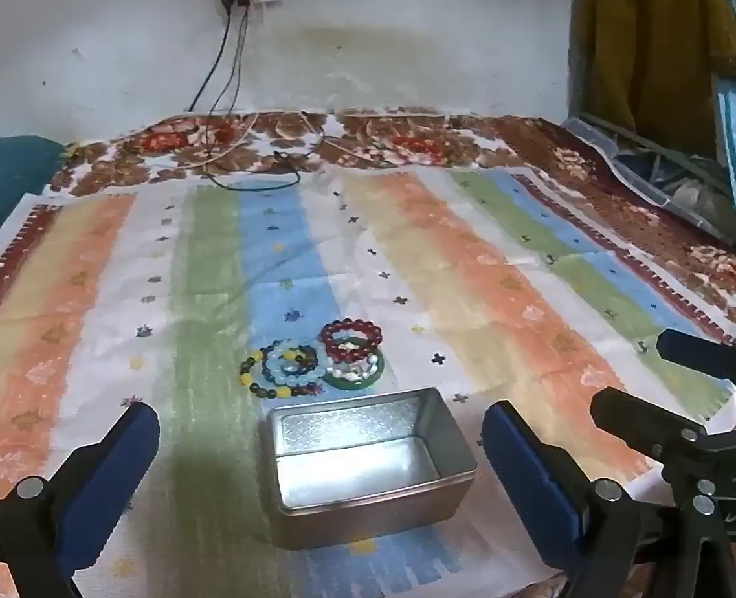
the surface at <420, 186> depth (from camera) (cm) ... 85.7
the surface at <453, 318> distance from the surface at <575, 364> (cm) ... 17.4
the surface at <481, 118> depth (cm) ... 118.6
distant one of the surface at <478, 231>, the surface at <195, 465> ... surface at <478, 231>
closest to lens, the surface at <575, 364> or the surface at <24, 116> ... surface at <575, 364>
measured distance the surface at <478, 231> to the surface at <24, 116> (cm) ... 125.8
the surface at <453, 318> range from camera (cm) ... 50.5
